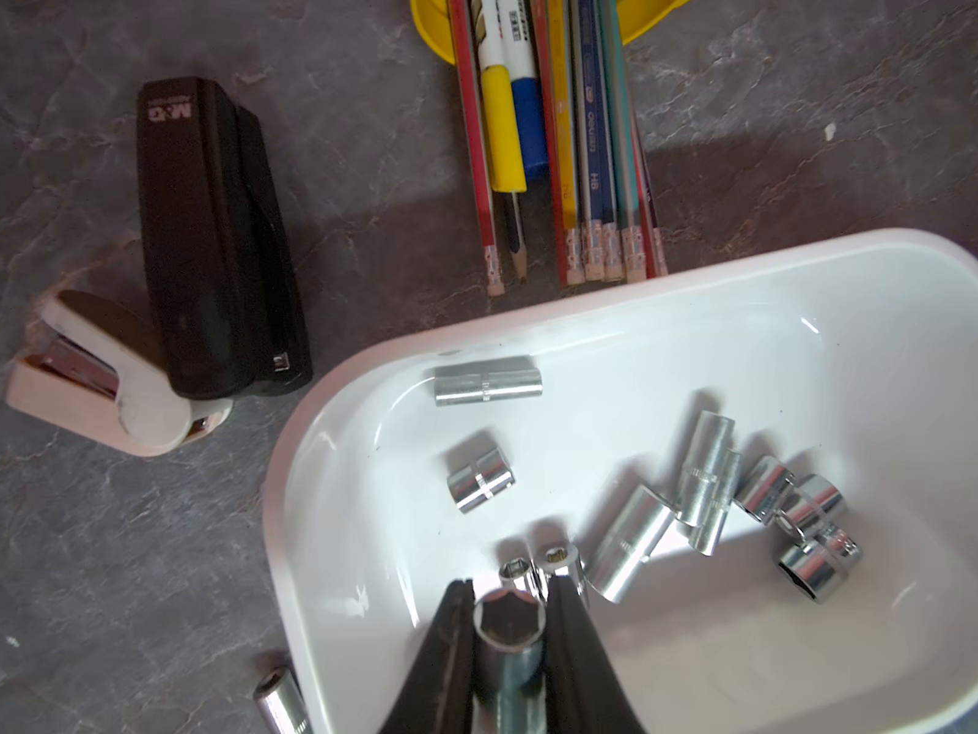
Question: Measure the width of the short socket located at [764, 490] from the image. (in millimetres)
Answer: Around 20 millimetres across.

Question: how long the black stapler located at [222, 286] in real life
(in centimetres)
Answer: It measures roughly 10 centimetres.

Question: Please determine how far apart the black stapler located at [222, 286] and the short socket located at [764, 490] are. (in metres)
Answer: Roughly 0.23 metres.

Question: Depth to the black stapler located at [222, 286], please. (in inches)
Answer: Around 5 inches.

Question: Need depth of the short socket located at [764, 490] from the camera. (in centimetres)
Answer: It's roughly 19 centimetres from the lens.

